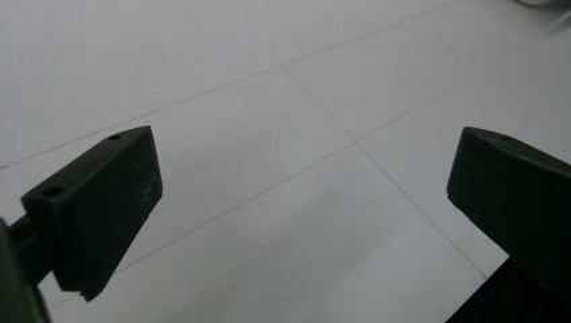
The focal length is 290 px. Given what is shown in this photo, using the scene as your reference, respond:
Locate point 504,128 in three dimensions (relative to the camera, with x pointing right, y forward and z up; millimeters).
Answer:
(169, 225, 26)

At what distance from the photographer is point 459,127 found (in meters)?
0.22

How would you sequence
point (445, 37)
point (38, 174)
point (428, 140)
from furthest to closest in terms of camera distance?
point (445, 37), point (428, 140), point (38, 174)

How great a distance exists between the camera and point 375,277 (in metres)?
0.15

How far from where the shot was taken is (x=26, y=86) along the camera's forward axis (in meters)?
0.20

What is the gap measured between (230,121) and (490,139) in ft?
0.52

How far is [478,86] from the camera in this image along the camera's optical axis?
0.25 m

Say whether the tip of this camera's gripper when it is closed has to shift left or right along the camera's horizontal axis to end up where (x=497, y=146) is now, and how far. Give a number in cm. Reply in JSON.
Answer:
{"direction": "right", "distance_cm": 4.6}

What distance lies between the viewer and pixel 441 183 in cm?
19.1

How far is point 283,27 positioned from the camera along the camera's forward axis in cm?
27.3

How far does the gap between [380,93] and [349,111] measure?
35 millimetres

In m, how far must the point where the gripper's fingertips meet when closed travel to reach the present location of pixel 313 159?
0.09

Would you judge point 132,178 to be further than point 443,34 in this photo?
No

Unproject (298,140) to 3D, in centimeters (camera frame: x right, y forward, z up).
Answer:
(0.9, 20.0, 1.4)

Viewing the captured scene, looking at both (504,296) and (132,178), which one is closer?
(132,178)

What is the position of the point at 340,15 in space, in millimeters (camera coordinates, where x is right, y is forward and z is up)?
(55, 294, 148)

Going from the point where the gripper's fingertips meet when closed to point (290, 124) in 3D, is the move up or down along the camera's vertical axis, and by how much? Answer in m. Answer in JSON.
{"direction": "up", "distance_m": 0.022}

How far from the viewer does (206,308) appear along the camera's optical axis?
0.453 ft

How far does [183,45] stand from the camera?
24.5 centimetres

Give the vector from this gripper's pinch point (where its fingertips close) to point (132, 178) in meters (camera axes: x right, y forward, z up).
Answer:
(-0.045, -0.031, -0.009)

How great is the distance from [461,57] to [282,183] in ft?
0.72

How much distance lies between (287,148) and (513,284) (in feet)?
0.49

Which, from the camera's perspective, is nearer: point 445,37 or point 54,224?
point 54,224

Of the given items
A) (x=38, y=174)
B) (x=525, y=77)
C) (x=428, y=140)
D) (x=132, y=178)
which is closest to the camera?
(x=132, y=178)

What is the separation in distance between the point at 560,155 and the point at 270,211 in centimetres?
21.9

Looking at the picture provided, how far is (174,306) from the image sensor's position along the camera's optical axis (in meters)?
0.14

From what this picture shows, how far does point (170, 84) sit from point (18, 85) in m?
0.10
